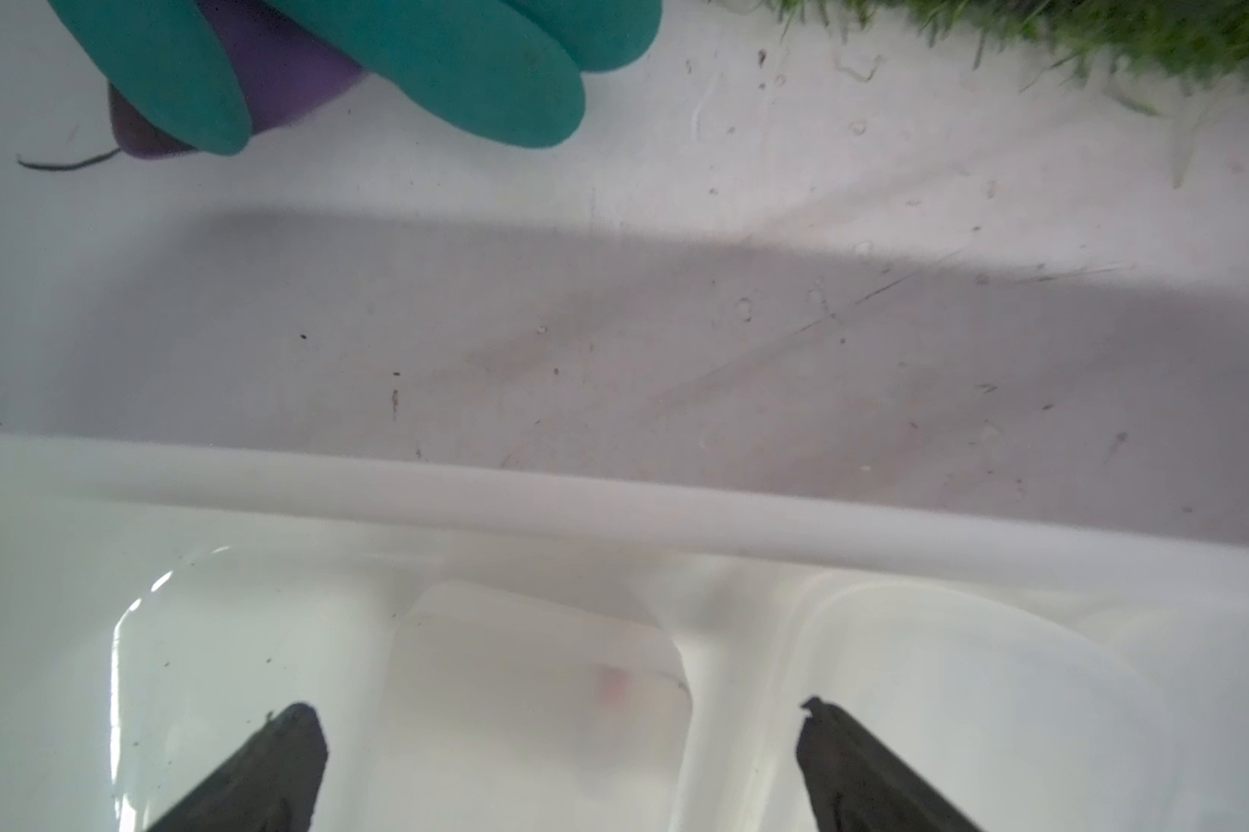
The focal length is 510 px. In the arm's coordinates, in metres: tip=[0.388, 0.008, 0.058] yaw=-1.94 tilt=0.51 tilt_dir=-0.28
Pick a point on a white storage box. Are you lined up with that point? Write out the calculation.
White storage box: at (554, 652)
Going straight down, the gripper lands at: (578, 654)
Error right in the image ≈ -0.007 m
Error up in the image ≈ 0.001 m
Image right, in the arm's axes = (cos(yaw), sin(yaw)) = (cos(-1.94), sin(-1.94)) = (-0.361, -0.933)
Image up, in the arm's axes = (-sin(yaw), cos(yaw)) = (0.933, -0.361)
Move = error right × image right + error up × image up = -0.007 × (-0.361, -0.933) + 0.001 × (0.933, -0.361) = (0.003, 0.006) m
New position = tip + move = (0.388, 0.008) + (0.003, 0.006) = (0.391, 0.014) m
Length of the move = √(0.003² + 0.006²) = 0.007 m
Lined up (within 0.02 m)? 0.007 < 0.02, so yes
